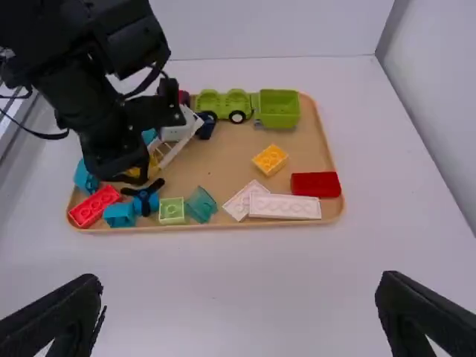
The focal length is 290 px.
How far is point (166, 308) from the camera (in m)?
0.333
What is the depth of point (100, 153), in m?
0.334
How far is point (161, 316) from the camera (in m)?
0.328
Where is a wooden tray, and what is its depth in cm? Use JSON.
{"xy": [217, 163], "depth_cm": 45.3}
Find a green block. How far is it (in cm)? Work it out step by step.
Pixel: (171, 210)
Edges: (170, 198), (172, 224)
Span in pixels = √((172 - 170)² + (224 - 198)²) = 26 px
Physical span ≈ 3.5 cm
Depth = focal length · physical span / span in pixels = 290 · 3.5 / 26 = 39.0 cm
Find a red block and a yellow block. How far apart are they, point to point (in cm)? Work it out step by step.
Red block: pixel (90, 210), depth ≈ 39.3 cm
Yellow block: pixel (270, 160), depth ≈ 43.4 cm
Offset across the image ≈ 25.8 cm
Depth offset = 43.4 - 39.3 = 4.1 cm
Straight-line distance = √(offset across the image² + depth offset²) = √(25.8² + 4.1²) = 26.1 cm
